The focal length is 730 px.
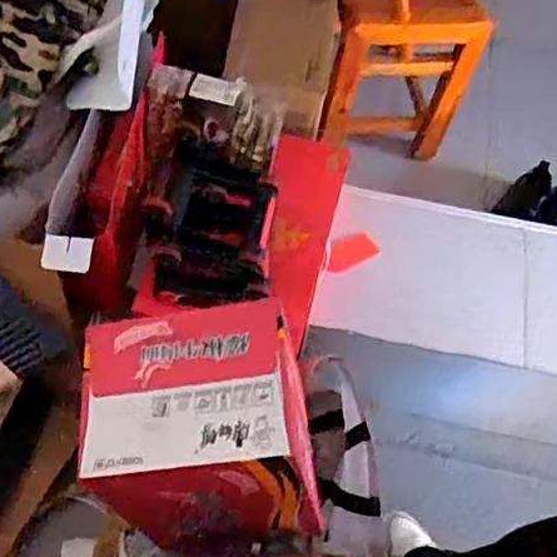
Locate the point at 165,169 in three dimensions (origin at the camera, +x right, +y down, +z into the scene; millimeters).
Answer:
(-173, -163, 1121)

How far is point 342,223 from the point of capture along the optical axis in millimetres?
1276

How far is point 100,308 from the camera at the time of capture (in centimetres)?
107.6

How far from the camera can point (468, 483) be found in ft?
4.347

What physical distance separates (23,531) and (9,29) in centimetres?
74.3

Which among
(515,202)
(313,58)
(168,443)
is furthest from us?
(515,202)

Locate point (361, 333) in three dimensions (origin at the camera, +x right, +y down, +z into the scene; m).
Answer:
(0.133, 0.093, 1.206)

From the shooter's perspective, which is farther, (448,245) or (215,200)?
(448,245)

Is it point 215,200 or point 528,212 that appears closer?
point 215,200

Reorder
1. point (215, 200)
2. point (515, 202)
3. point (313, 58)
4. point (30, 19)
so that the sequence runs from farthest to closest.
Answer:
point (515, 202) > point (313, 58) > point (215, 200) > point (30, 19)

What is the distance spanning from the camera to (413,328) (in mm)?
1219

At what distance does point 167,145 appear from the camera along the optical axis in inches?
43.46

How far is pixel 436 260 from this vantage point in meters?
1.299

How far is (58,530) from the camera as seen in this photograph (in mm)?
1120

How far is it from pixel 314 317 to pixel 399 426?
30.2cm

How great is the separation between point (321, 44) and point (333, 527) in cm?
89.9

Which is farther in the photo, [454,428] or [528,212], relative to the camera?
[528,212]

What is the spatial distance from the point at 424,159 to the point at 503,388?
62.0 cm

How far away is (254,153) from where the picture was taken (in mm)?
1132

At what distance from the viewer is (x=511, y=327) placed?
4.099 ft

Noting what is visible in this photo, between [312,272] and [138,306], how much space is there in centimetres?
30.1

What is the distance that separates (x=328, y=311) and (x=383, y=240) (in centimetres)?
17.7

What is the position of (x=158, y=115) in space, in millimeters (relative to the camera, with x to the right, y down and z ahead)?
(-176, -232, 1075)
